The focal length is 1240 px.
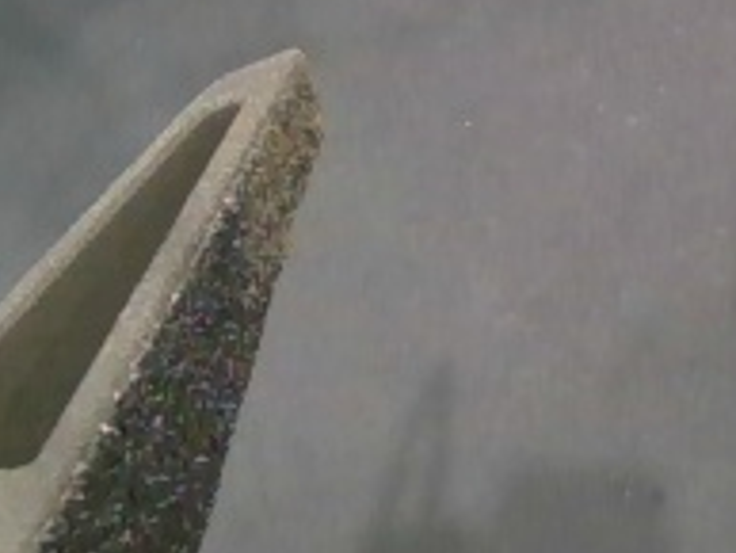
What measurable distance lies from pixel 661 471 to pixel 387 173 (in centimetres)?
10.8

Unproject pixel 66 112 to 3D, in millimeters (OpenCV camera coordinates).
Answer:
(-78, -46, 362)

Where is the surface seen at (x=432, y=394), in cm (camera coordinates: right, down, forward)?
(1.8, 3.0, 33.3)

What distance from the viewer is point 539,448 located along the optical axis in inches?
12.80

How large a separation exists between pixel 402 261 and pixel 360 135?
37 millimetres

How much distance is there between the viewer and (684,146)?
0.328m

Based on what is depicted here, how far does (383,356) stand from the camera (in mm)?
336

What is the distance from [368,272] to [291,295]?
21 mm

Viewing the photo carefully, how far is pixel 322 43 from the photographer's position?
352 mm

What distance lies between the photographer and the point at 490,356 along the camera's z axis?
1.085 feet

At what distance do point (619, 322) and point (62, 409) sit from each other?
0.246 metres

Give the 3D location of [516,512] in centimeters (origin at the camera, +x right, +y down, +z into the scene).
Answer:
(3.9, 6.0, 32.4)

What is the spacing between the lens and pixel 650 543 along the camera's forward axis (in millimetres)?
316

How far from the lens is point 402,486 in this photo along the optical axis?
0.331 metres

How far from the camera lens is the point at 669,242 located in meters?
0.325

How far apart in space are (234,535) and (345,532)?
0.091 feet

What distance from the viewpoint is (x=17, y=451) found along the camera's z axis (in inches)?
3.66
